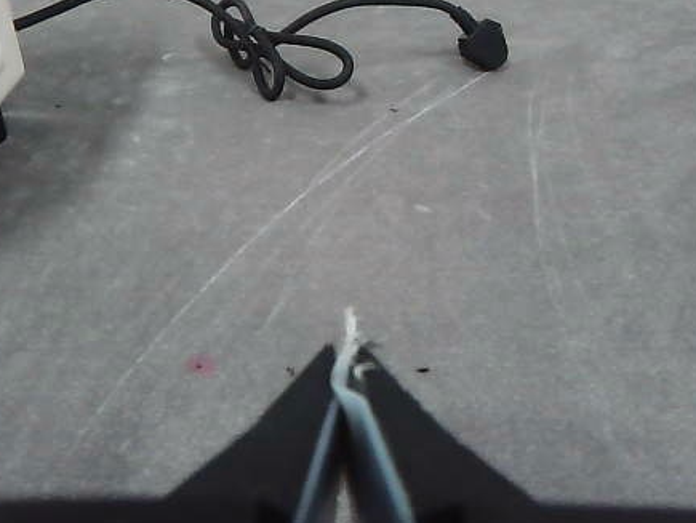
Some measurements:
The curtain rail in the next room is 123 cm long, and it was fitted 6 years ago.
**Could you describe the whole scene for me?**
A black power cord, bundled into loops and ending in a plug, lies across a scuffed grey surface with pale scratches and a small reddish spot. Part of a whitish object shows at the left edge. Dark gripper jaws with pale bluish strips come in from the bottom.

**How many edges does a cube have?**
Twelve edges

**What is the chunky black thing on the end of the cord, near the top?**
Plug

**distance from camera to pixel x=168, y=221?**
36.5 centimeters

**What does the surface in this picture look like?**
Flat, grey and scratched

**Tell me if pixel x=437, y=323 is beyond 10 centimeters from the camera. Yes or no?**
Yes

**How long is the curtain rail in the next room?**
123 cm

